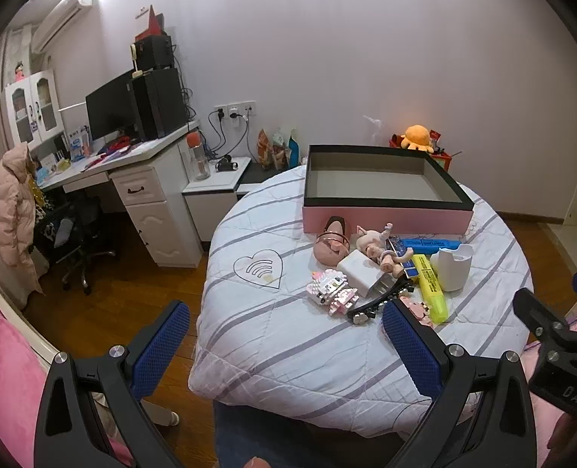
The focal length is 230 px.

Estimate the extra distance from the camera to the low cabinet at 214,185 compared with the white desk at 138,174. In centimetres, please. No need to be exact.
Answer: 24
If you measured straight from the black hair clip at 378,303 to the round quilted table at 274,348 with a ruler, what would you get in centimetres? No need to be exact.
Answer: 12
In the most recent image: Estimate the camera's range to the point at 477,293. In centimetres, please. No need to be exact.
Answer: 23
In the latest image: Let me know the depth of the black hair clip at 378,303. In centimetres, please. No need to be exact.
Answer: 24
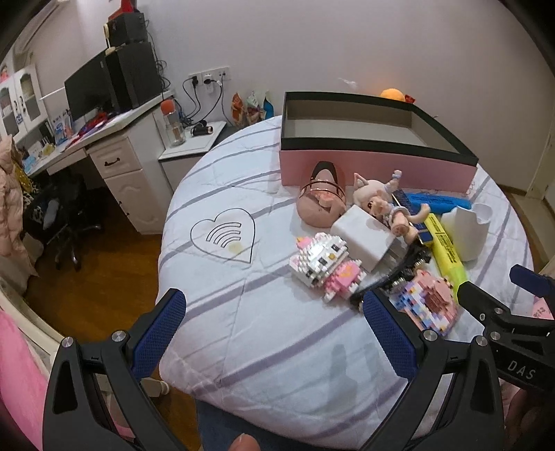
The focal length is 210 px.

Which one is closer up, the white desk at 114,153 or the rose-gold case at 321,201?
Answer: rose-gold case
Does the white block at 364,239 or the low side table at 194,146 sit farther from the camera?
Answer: low side table
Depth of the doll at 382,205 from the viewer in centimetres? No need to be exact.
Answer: 16
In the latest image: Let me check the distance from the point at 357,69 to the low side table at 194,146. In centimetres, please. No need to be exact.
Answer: 100
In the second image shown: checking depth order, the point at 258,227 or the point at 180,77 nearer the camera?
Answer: point at 258,227
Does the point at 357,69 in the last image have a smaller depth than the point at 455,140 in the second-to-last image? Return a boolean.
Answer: True
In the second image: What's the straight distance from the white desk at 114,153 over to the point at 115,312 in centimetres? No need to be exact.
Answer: 83
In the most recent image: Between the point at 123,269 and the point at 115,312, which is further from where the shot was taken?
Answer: point at 123,269
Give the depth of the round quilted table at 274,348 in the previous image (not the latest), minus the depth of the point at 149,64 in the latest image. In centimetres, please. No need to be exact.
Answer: -55
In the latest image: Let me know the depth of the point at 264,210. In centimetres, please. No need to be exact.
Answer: 22
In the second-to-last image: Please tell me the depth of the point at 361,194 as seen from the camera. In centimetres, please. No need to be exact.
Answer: 42
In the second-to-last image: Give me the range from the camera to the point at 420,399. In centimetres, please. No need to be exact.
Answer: 15
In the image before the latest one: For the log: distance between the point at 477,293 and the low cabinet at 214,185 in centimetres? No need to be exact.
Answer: 116
